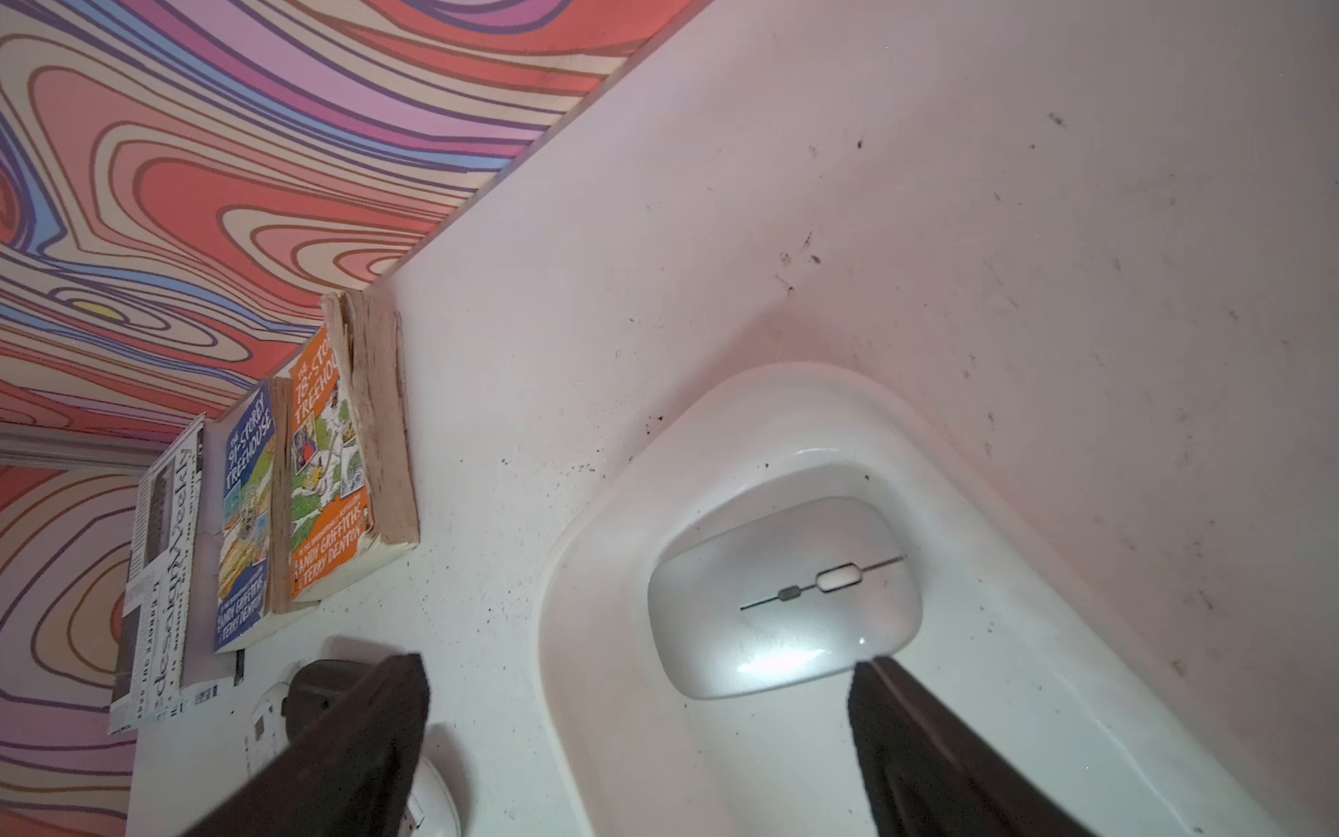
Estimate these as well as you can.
Question: Depth estimate for the silver mouse, please. Use millimetres. A rough figure will do.
Answer: 177 mm.

Question: Next: overall length of the silver mouse. Use millimetres. A rough figure will do.
Answer: 107 mm.

